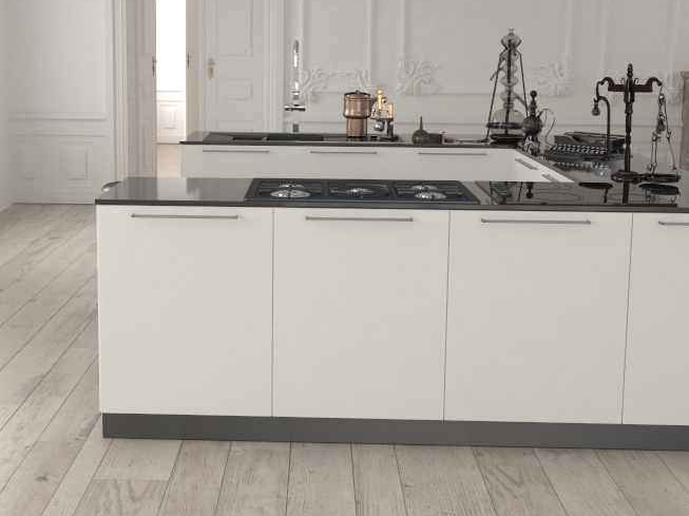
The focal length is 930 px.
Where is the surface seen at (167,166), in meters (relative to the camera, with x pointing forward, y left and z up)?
(10.88, 2.09, 1.08)

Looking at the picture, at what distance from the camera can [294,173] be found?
5.29 m

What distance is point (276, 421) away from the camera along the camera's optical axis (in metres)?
3.46

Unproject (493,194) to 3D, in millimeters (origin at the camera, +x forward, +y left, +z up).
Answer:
(3476, -547, 236)

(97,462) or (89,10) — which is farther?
(89,10)

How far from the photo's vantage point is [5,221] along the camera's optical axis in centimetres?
742

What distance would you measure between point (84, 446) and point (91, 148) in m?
5.19

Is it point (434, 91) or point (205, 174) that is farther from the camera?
point (434, 91)

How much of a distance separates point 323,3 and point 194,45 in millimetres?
5226

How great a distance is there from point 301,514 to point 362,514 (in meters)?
0.19

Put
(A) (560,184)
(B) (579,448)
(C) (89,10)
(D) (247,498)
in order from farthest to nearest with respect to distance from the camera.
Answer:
(C) (89,10)
(A) (560,184)
(B) (579,448)
(D) (247,498)

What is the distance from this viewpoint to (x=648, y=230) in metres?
3.33

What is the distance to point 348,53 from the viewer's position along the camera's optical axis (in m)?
8.02

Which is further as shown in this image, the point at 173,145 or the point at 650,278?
the point at 173,145

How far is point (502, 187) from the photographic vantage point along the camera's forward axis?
11.8 ft

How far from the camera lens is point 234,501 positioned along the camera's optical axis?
303 cm

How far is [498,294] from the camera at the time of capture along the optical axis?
336 centimetres

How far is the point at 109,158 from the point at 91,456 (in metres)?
5.19

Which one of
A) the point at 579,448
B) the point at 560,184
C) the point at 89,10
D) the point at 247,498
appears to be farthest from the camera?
the point at 89,10

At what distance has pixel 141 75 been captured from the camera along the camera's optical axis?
28.5ft

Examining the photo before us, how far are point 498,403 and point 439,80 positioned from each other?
5077 millimetres

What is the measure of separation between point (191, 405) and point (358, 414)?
60 centimetres

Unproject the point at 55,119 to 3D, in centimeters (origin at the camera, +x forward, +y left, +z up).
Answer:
(804, 256, 121)
